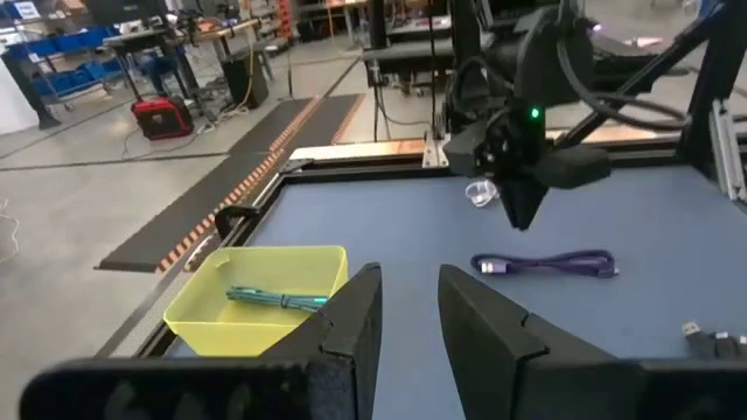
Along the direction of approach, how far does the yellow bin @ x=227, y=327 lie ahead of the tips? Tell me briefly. 229 millimetres along the approach axis.
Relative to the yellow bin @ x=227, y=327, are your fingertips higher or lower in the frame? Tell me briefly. In the frame, the fingertips appear higher than the yellow bin @ x=227, y=327.
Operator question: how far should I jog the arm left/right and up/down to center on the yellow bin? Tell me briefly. Adjust 166 millimetres to the left and 189 millimetres down.
